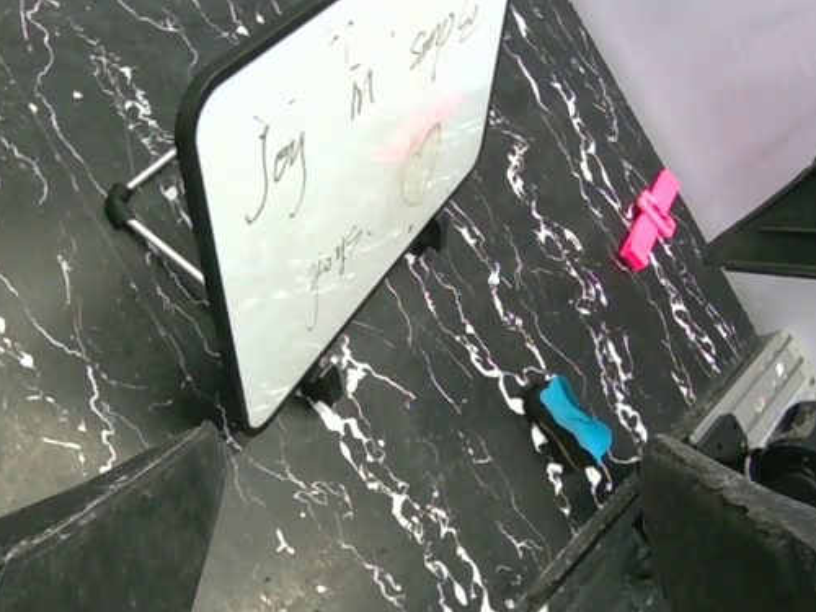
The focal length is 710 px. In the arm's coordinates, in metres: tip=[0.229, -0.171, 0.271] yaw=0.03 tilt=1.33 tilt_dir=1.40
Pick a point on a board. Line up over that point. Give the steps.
Board: at (330, 126)
Where the gripper would land: (106, 555)
Offset right in the image ~ 0.026 m
Offset up in the image ~ 0.169 m
Image right, in the arm's axes = (cos(yaw), sin(yaw)) = (cos(0.03), sin(0.03)) = (1.000, 0.030)
Image up, in the arm's axes = (-sin(yaw), cos(yaw)) = (-0.030, 1.000)
Move = offset right * image right + offset up * image up = 0.026 * (1.000, 0.030) + 0.169 * (-0.030, 1.000) = (0.021, 0.170) m
New position = tip + move = (0.229, -0.171) + (0.021, 0.170) = (0.250, -0.001) m
Distance to move = sqrt(0.021**2 + 0.170**2) = 0.171 m
Lined up before the move (within 0.02 m)? 0.171 >= 0.02, so no
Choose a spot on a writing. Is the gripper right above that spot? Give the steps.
Writing: at (288, 159)
Where the gripper would land: (106, 555)
Offset right in the image ~ 0.007 m
Offset up in the image ~ 0.143 m
Image right, in the arm's axes = (cos(yaw), sin(yaw)) = (cos(0.03), sin(0.03)) = (1.000, 0.030)
Image up, in the arm's axes = (-sin(yaw), cos(yaw)) = (-0.030, 1.000)
Move = offset right * image right + offset up * image up = 0.007 * (1.000, 0.030) + 0.143 * (-0.030, 1.000) = (0.003, 0.143) m
New position = tip + move = (0.229, -0.171) + (0.003, 0.143) = (0.232, -0.028) m
Distance to move = sqrt(0.003**2 + 0.143**2) = 0.143 m
Lined up (within 0.02 m)? 0.143 >= 0.02, so no
